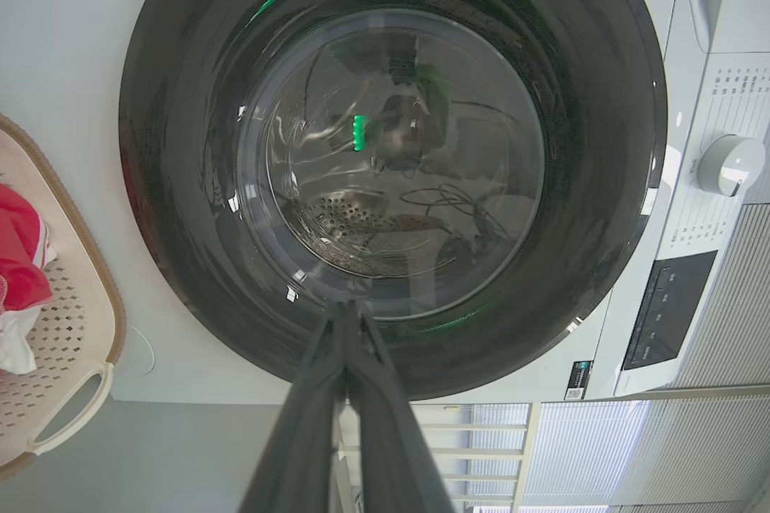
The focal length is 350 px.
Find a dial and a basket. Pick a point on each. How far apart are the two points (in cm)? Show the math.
Dial: pixel (731, 164), depth ≈ 27.8 cm
Basket: pixel (0, 152), depth ≈ 28.4 cm
Difference across the image ≈ 62.3 cm
Depth difference = 28.4 - 27.8 = 0.6 cm
Distance = √(difference across the image² + depth difference²) = √(62.3² + 0.6²) = 62.3 cm
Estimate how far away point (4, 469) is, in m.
0.26
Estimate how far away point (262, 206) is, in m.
0.36
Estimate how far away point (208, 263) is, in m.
0.34
